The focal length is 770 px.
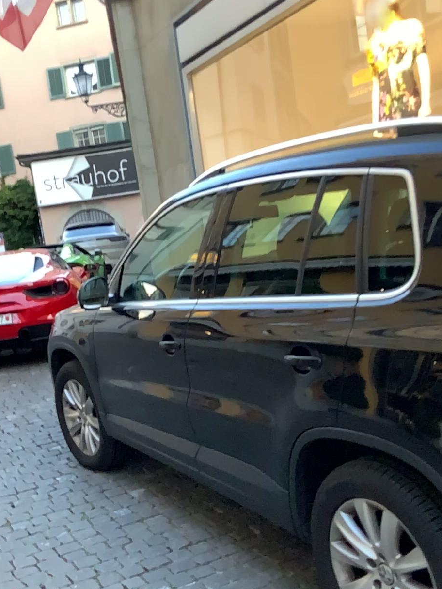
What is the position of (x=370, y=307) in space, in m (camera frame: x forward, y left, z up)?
(2.27, -0.44, -0.04)

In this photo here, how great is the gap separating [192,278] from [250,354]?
546mm

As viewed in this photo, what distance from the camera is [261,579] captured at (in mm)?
2985

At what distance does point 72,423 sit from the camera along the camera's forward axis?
4458 mm

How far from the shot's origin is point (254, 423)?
8.93 ft

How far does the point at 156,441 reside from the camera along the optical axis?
3.53m

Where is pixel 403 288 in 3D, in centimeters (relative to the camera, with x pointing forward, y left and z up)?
(219, -51, 1)

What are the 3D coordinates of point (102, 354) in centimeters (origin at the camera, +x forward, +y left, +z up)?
(386, 60, -30)

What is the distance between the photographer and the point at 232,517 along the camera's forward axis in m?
3.62

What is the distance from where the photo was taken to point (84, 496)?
4061mm

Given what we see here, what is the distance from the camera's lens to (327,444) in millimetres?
2594

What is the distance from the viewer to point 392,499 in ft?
7.00

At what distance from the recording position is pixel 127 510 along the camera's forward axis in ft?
12.5
